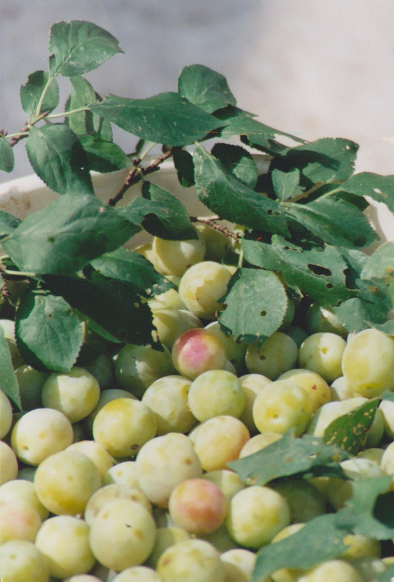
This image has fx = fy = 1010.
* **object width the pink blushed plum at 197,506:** 0.025 metres
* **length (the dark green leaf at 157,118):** 0.068 metres
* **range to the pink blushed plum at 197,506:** 0.432 metres
